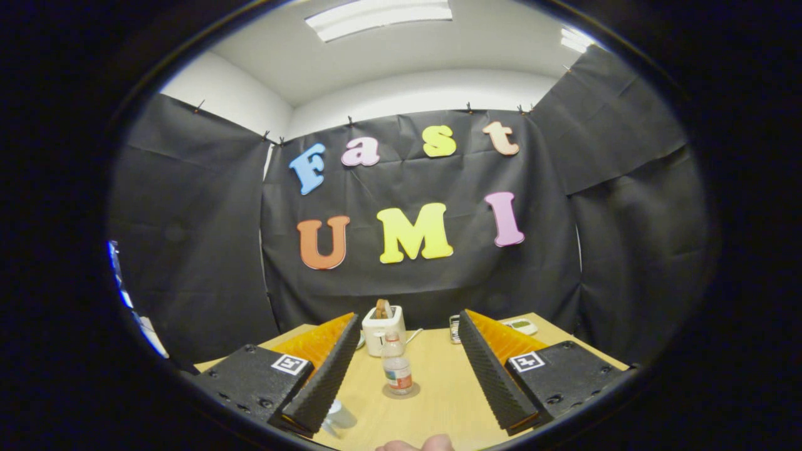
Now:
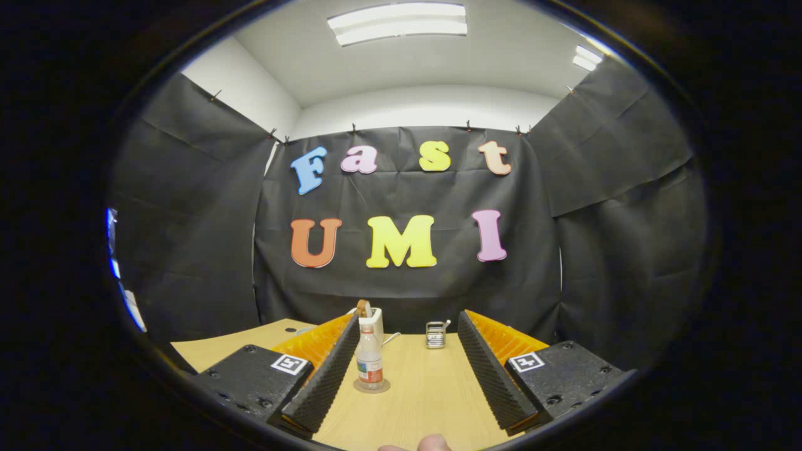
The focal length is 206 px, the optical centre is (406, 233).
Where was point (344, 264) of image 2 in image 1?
[357, 262]
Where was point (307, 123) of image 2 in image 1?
[301, 122]
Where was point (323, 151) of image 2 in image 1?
[321, 148]
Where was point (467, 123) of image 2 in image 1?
[468, 105]
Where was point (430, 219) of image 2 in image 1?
[441, 207]
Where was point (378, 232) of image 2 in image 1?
[388, 226]
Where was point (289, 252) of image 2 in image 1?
[299, 255]
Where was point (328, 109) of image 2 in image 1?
[320, 105]
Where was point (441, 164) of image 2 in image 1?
[446, 148]
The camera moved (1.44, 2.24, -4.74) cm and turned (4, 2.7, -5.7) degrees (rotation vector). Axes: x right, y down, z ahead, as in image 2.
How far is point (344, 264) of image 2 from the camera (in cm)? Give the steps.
Match in image 1: (357, 262)
Lens distortion: small
With the camera's turn undone = (357, 262) rotated by (-4, -2.7, 5.7) degrees = (343, 272)
Parallax in y = 272 − 264 = 8 px, too small to triangulate
Depth by eye ≈ 102.5 cm
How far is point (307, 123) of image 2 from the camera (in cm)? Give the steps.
Match in image 1: (301, 122)
Lens distortion: too large to triangulate
Depth by eye ≈ 216.3 cm
